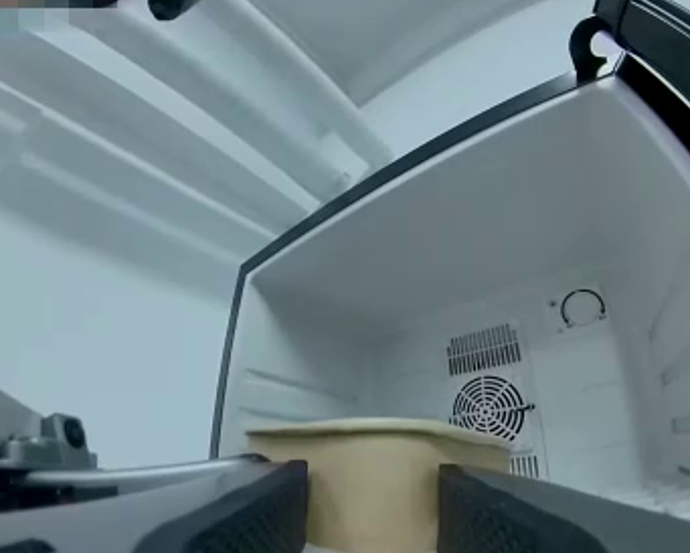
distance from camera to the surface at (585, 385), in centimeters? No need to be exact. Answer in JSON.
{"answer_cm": 23}
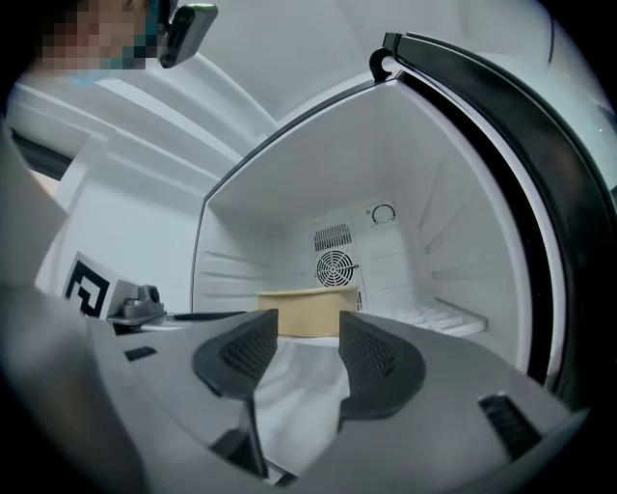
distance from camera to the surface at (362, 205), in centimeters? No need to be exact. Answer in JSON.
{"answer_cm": 30}
